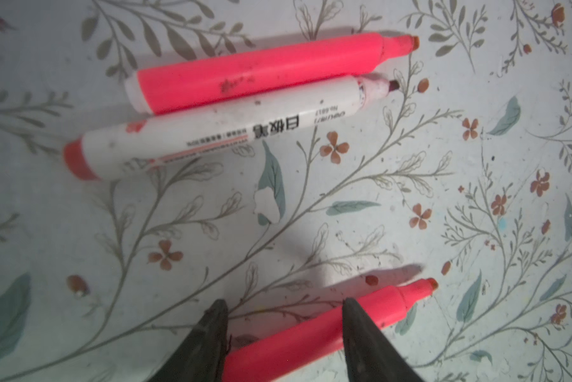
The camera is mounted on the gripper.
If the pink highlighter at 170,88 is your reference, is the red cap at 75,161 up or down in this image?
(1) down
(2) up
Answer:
1
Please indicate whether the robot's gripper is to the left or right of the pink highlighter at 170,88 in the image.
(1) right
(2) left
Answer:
1
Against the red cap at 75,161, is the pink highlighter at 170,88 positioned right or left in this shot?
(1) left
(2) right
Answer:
2
